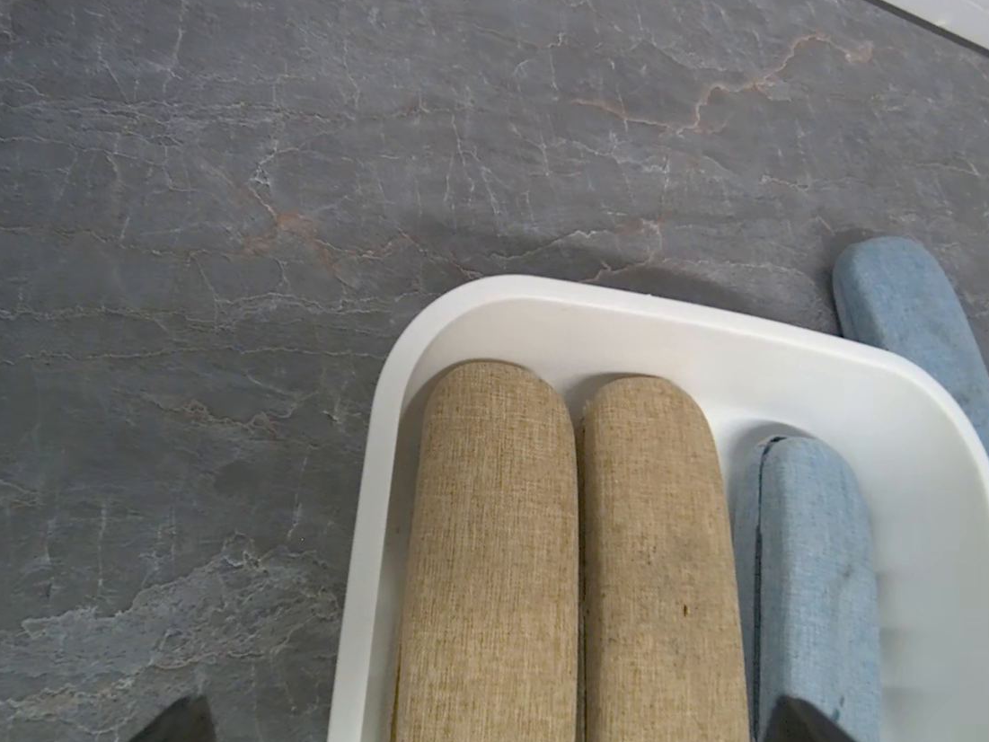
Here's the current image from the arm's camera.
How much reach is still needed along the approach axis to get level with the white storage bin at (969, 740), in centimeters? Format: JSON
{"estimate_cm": 8.4}
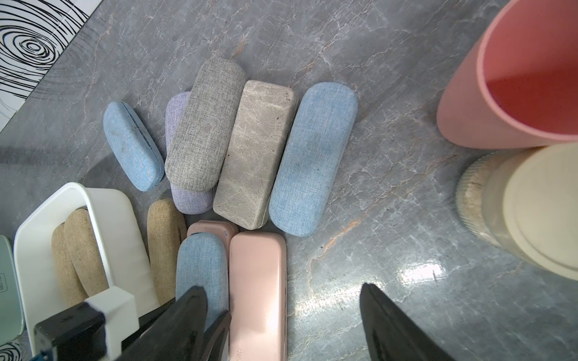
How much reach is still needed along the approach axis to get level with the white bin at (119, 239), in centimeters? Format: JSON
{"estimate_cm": 16.9}
